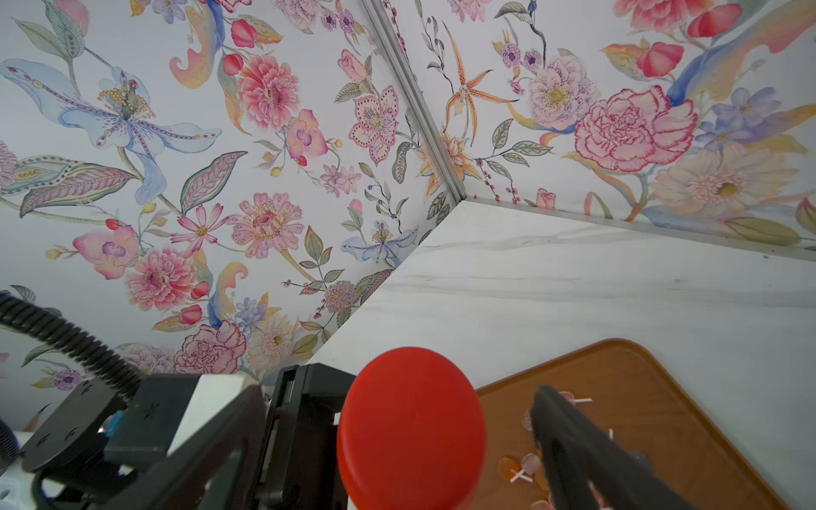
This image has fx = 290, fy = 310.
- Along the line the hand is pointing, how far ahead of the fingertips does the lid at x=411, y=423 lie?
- Around 0.5 inches to go.
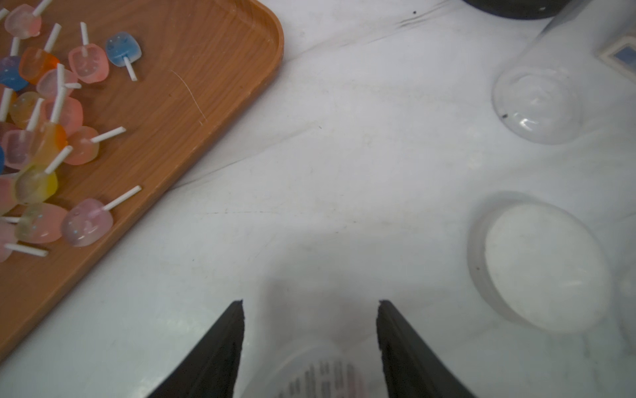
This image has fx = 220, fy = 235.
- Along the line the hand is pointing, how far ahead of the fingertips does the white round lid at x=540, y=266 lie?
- Around 0.7 inches to go.
